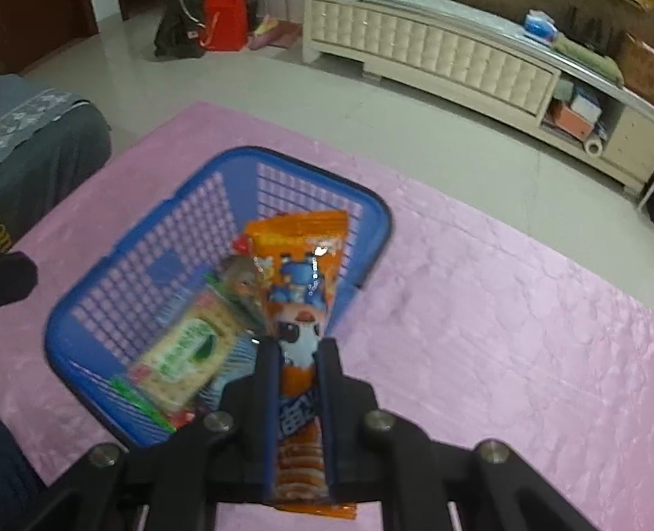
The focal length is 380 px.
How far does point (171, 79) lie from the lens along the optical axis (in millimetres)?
1556

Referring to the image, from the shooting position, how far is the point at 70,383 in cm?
19.7

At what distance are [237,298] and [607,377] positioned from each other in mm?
443

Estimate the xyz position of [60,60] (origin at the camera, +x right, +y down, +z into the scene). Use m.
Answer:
(-1.827, -1.425, 1.832)

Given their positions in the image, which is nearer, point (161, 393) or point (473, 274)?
point (161, 393)

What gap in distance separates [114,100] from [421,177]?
1.432 meters

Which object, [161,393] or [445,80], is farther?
[445,80]

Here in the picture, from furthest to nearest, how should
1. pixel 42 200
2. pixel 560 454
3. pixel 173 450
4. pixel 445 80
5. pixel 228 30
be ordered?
pixel 228 30, pixel 445 80, pixel 42 200, pixel 560 454, pixel 173 450

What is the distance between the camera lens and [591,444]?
0.309 metres

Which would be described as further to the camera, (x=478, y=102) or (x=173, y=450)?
(x=478, y=102)

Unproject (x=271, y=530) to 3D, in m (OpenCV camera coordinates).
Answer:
(-0.042, 0.228, 0.261)

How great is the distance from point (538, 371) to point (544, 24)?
142.0 centimetres

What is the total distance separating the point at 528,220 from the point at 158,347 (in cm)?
119.3

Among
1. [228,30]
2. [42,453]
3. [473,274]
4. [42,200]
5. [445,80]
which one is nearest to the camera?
[42,453]

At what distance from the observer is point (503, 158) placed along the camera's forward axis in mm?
1306

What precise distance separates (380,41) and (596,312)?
4.712 ft

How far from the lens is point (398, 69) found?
1.466 meters

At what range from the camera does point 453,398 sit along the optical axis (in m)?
0.343

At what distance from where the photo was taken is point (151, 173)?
50.0cm

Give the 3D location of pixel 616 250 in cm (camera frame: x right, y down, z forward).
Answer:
(107.6, -4.1, 108.4)

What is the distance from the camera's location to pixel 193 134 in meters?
0.561

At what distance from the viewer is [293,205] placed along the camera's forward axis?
36.4cm

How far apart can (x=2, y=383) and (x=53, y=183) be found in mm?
508
